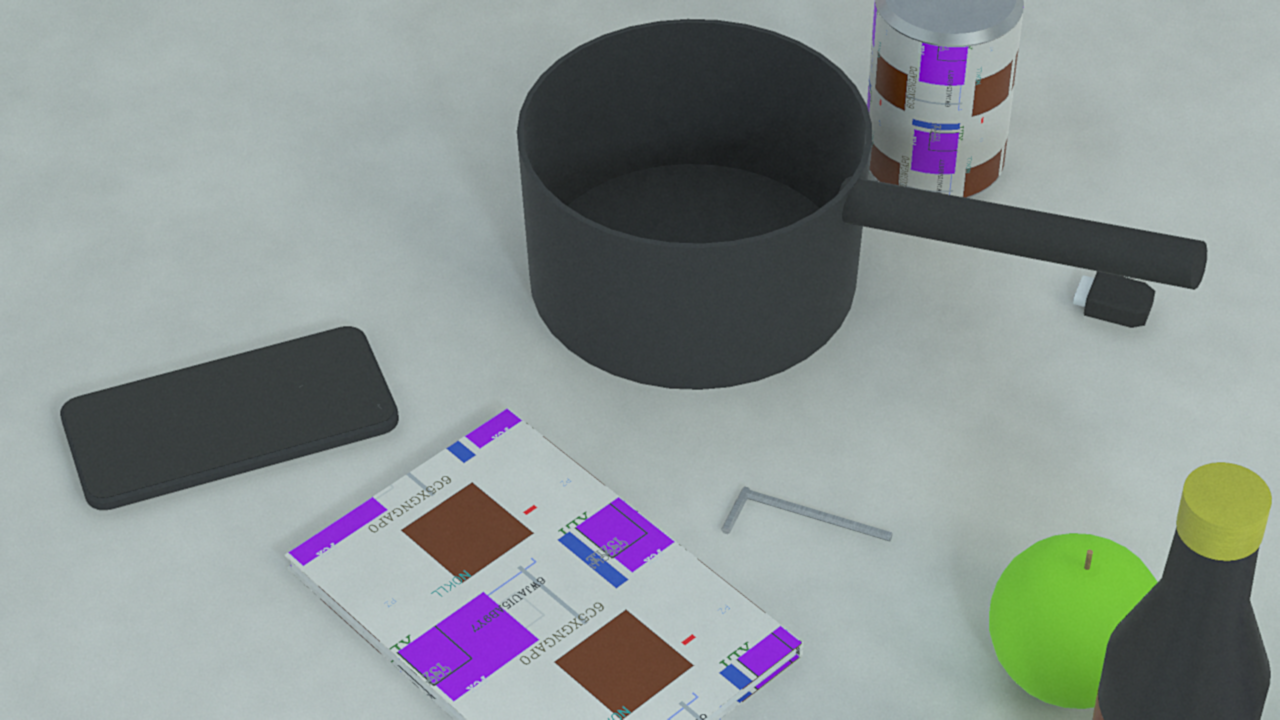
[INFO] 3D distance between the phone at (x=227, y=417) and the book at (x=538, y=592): 7 inches
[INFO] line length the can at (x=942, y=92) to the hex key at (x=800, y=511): 9 inches
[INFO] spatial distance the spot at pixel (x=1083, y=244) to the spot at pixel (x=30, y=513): 19 inches
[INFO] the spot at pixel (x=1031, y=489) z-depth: 47 inches
